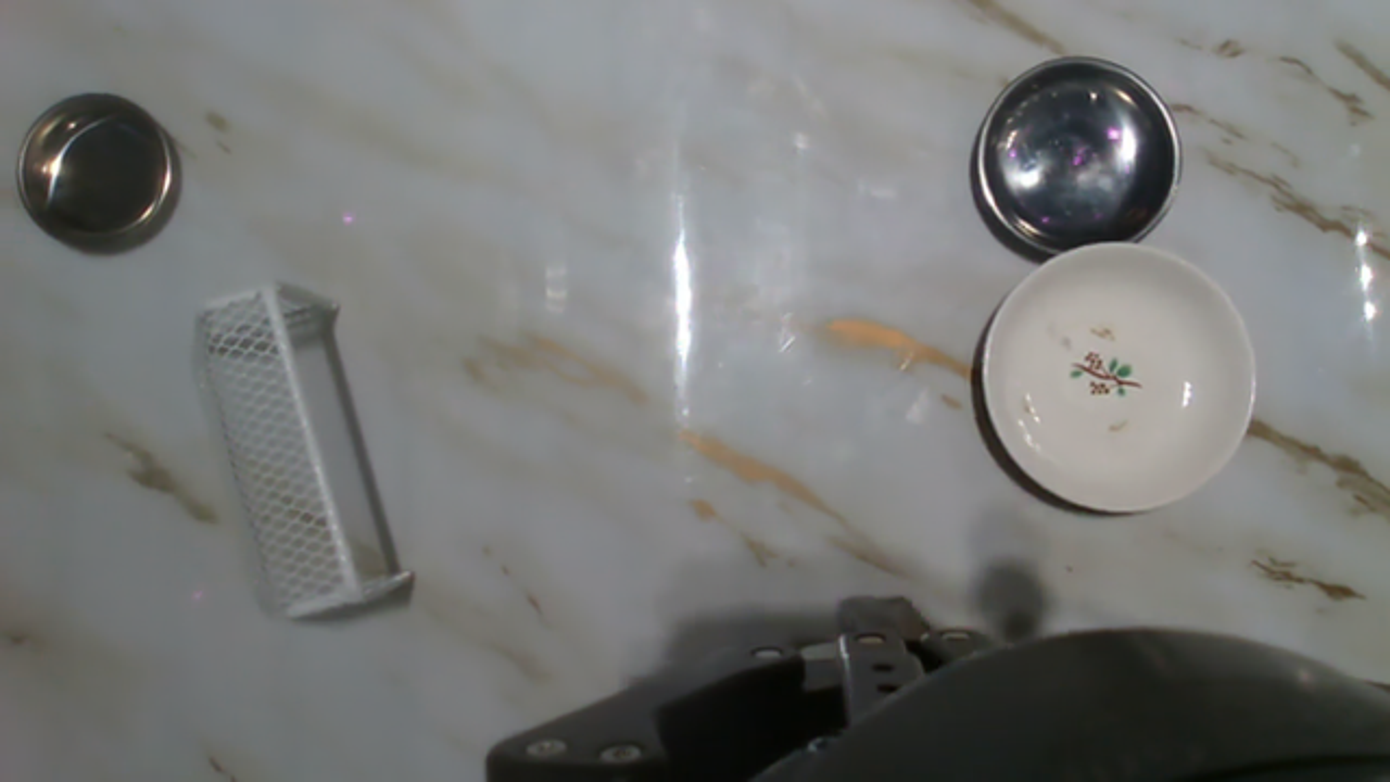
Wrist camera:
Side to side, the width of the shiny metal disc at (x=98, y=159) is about 0.062 metres.
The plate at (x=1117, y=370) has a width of 0.101 metres.
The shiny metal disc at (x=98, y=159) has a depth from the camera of 0.391 metres.
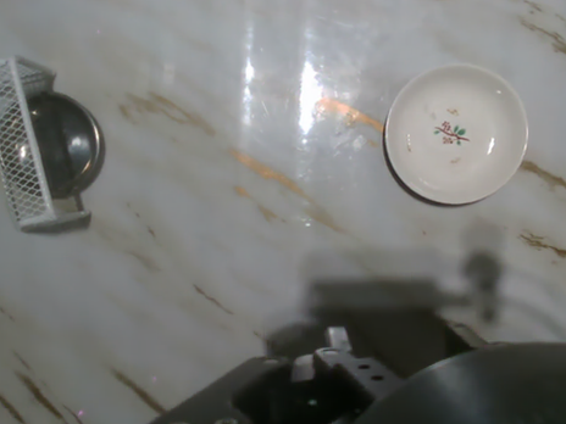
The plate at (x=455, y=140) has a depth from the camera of 0.414 metres.
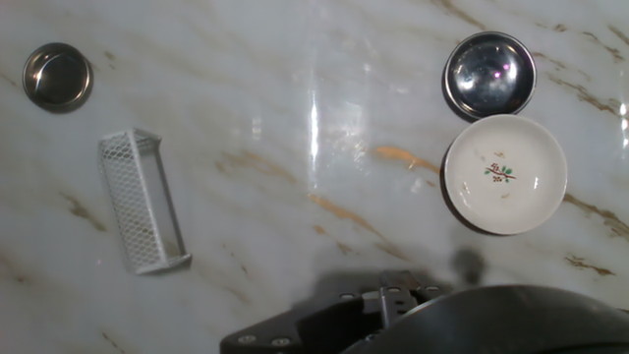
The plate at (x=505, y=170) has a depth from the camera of 0.391 metres.
